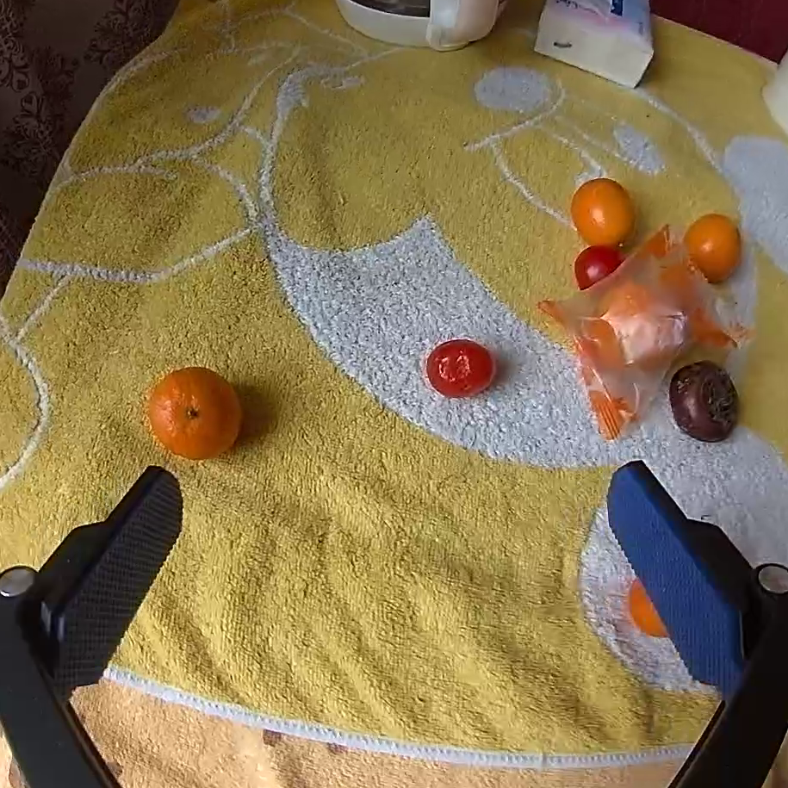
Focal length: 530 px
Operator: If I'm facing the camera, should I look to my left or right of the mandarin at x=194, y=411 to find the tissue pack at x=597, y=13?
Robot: left
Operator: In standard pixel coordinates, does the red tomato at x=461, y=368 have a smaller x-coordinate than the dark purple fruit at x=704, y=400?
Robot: yes
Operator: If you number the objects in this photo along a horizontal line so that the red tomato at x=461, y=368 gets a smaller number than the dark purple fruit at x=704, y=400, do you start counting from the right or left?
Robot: left
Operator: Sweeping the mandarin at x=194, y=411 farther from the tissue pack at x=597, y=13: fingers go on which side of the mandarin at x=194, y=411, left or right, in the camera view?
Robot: right
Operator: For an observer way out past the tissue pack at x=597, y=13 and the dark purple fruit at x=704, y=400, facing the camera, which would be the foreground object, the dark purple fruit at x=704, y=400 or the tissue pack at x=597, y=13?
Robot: the tissue pack
